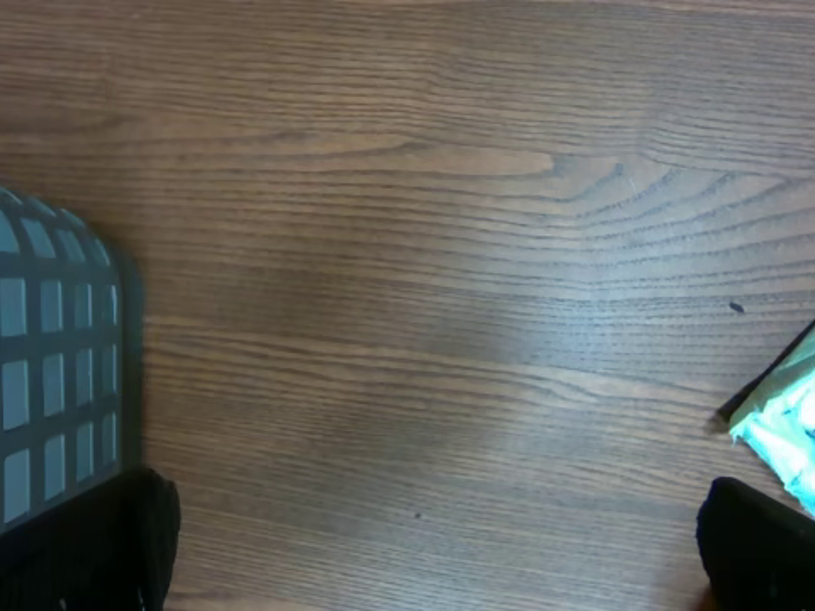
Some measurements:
Give me the side offset to the grey grid basket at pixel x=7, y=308, measured from the fingertips. Round it. Don't use digits. -> Sixteen centimetres left
How far ahead of the fingertips, along the gripper's axis, is the grey grid basket? Round it. Don't use digits. -> Eleven centimetres
